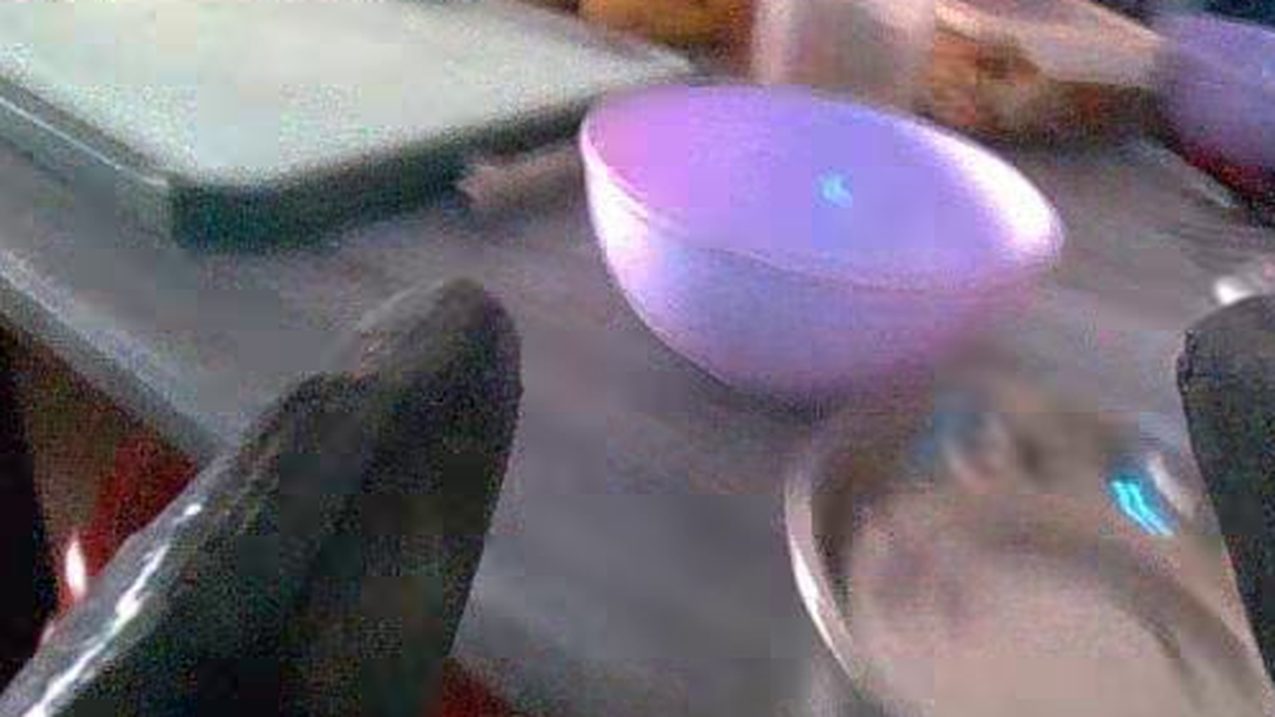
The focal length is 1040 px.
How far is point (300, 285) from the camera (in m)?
0.31
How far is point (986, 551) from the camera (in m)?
0.25
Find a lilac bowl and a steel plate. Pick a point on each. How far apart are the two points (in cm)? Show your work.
Lilac bowl: pixel (812, 226), depth ≈ 34.7 cm
Steel plate: pixel (1053, 623), depth ≈ 23.2 cm
Difference across the image ≈ 10.6 cm
Depth difference = 34.7 − 23.2 = 11.5 cm
Distance = √(difference across the image² + depth difference²) = √(10.6² + 11.5²) = 15.6 cm
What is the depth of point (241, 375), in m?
0.27
